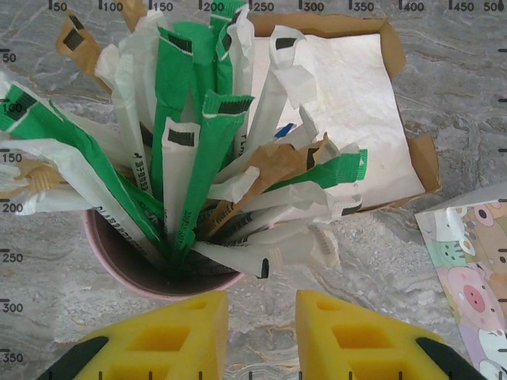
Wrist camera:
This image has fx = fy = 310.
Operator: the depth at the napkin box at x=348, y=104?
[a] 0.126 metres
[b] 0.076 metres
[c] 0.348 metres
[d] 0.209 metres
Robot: [c] 0.348 metres
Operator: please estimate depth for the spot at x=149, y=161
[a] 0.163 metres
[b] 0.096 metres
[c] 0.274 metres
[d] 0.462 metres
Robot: [a] 0.163 metres
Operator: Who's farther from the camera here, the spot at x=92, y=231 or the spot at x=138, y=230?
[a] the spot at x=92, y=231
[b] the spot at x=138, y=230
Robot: [b] the spot at x=138, y=230
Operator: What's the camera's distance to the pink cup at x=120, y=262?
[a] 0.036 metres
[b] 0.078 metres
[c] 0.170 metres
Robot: [c] 0.170 metres
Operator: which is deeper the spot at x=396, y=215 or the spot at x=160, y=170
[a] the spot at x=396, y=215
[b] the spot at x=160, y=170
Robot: [a] the spot at x=396, y=215
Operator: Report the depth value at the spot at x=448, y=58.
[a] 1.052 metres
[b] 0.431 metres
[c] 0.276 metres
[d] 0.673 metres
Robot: [b] 0.431 metres
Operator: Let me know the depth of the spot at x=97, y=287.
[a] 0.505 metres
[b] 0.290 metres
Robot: [b] 0.290 metres
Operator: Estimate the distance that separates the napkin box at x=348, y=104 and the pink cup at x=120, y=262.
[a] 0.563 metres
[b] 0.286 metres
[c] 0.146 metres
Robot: [b] 0.286 metres
